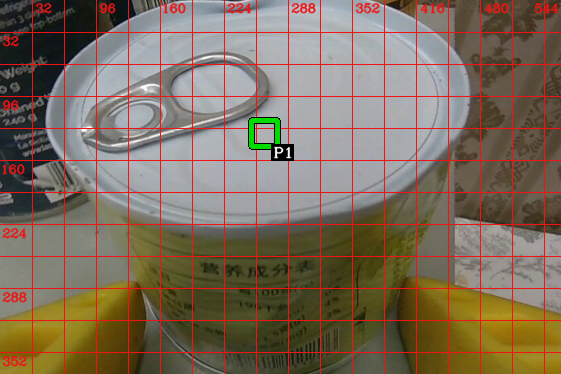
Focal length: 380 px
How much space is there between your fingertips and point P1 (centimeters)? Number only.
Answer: 4.9
